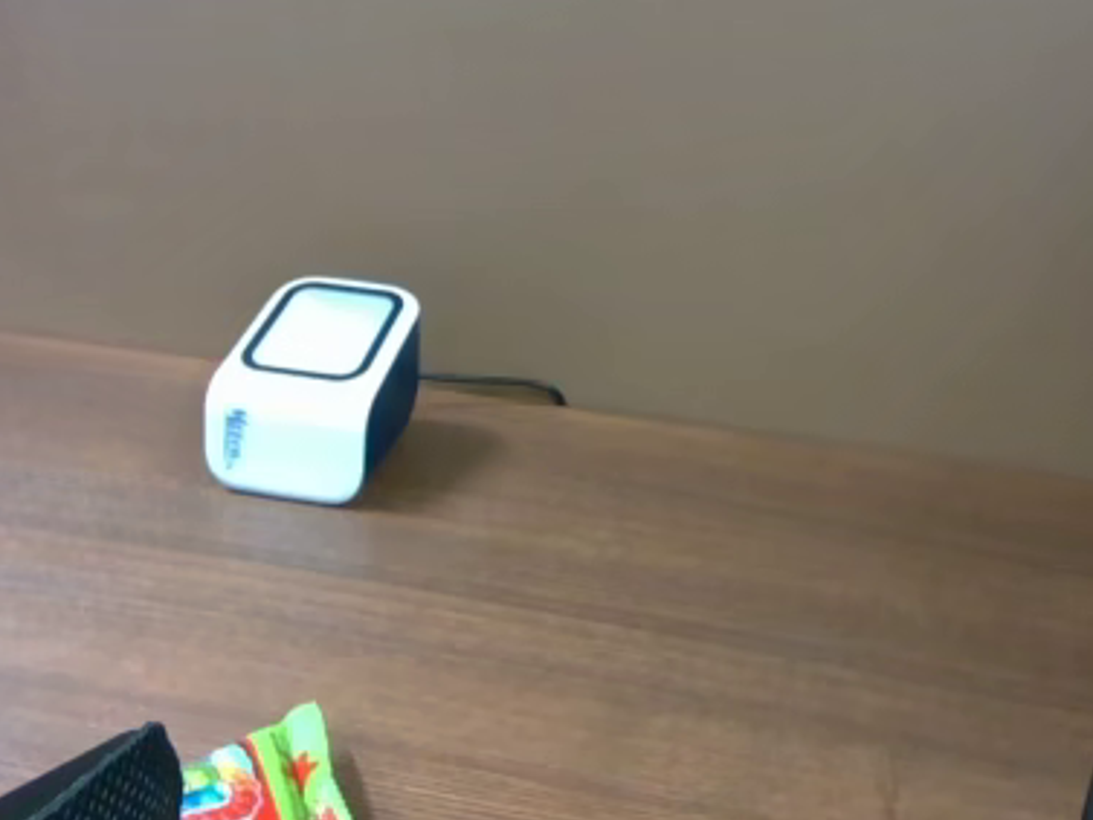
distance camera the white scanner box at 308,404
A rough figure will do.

About 48 cm from the camera.

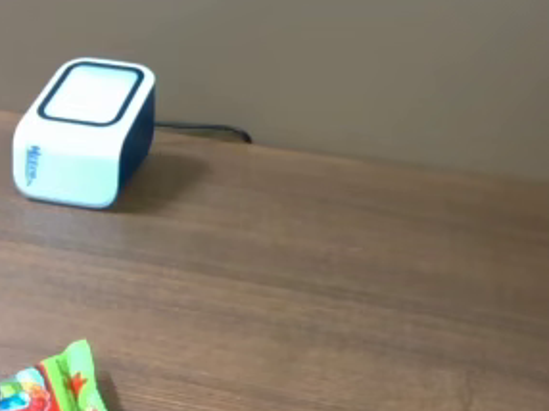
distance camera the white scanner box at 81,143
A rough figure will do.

About 49 cm from the camera.

